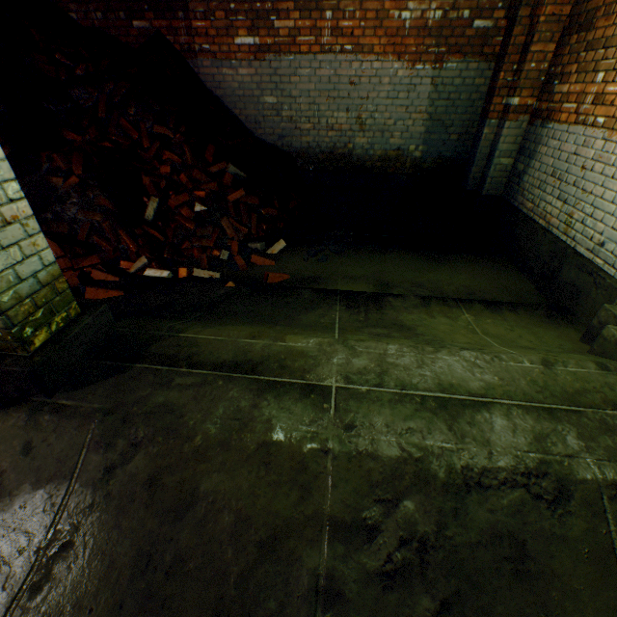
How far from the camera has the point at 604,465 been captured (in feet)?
4.87

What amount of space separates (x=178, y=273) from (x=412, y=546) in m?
3.64

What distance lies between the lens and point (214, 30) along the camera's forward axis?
4652 mm

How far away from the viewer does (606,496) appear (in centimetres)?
140

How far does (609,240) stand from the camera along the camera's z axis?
112 inches

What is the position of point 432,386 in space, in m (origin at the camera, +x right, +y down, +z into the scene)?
(0.75, 0.47, 1.87)

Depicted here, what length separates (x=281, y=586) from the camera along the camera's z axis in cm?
130

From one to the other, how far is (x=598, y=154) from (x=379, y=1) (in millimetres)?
3510

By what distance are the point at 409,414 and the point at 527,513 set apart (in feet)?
2.08

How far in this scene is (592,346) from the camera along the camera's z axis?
91.4 inches

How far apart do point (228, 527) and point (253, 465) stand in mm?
273

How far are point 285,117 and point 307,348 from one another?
4.71 m

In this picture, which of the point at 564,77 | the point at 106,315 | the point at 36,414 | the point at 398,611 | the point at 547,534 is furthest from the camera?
the point at 564,77

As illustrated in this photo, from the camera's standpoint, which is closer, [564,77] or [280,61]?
[564,77]

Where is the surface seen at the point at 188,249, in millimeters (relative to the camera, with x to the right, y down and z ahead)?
(-1714, -847, 4406)

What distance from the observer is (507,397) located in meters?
1.81

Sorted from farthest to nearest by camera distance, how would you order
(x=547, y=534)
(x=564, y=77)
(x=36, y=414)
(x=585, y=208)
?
(x=564, y=77)
(x=585, y=208)
(x=36, y=414)
(x=547, y=534)

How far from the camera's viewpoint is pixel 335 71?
15.7 ft

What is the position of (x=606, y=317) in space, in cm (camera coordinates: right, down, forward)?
(232, 7, 240)

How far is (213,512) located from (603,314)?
3.07 m

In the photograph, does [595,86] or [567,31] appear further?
[567,31]

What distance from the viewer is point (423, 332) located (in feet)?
8.77

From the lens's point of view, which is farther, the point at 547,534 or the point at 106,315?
the point at 106,315
